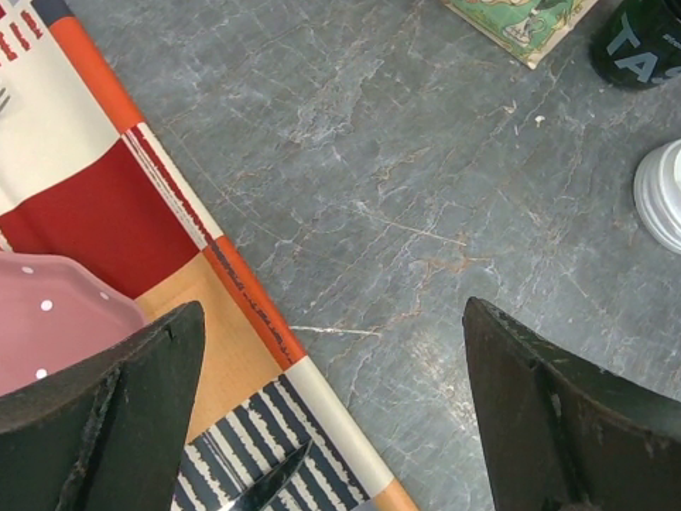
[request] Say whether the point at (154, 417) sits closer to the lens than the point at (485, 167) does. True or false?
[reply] true
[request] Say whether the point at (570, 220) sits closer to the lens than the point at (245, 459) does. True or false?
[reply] false
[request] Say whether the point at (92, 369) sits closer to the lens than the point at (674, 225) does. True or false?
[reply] true
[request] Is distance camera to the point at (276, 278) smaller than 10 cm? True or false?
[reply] false
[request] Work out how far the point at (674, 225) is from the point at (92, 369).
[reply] 41.9 cm
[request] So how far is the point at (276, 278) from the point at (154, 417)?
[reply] 25.8 cm
